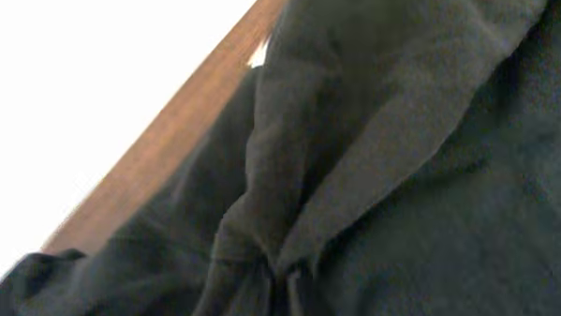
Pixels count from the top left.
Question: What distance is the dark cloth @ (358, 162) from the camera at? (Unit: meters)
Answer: The z-distance from the camera to the dark cloth @ (358, 162) is 0.113 m.

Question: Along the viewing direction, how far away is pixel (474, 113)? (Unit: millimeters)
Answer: Pixel (474, 113) sits 111 mm from the camera.

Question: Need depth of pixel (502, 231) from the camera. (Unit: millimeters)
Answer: Looking through the camera, pixel (502, 231) is about 94 mm away.

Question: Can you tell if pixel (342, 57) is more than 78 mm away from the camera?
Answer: Yes

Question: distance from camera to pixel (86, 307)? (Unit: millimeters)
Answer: Pixel (86, 307) sits 129 mm from the camera.

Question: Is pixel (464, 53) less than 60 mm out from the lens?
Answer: No

